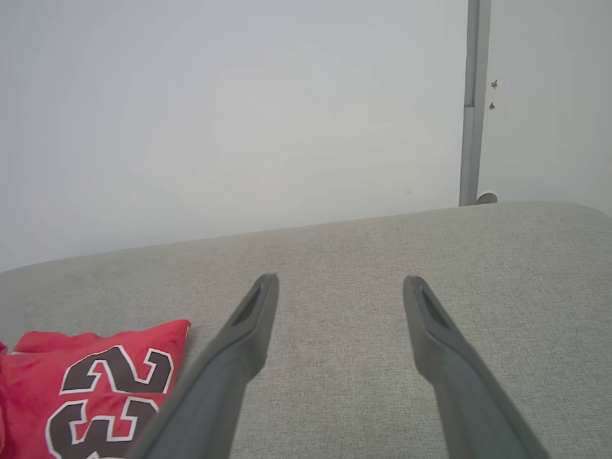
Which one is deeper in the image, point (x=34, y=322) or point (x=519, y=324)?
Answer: point (x=34, y=322)
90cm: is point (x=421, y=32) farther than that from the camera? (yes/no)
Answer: no
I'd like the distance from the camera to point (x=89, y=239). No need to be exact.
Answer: ~70cm
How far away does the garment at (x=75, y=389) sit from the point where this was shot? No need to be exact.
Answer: ~24cm
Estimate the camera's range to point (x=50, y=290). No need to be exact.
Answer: ~47cm
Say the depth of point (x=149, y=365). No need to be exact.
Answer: ~27cm
